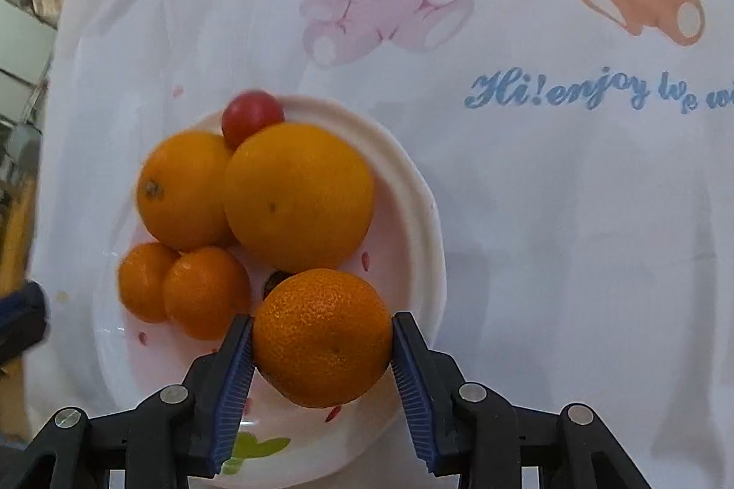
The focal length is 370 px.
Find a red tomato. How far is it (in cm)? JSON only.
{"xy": [252, 111], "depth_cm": 16.6}
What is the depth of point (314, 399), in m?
0.104
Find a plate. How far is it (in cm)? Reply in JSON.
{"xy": [288, 445], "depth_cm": 14.0}
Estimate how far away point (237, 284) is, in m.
0.164
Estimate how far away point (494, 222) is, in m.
0.140
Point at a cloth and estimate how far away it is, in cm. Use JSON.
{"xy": [615, 147], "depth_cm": 12.0}
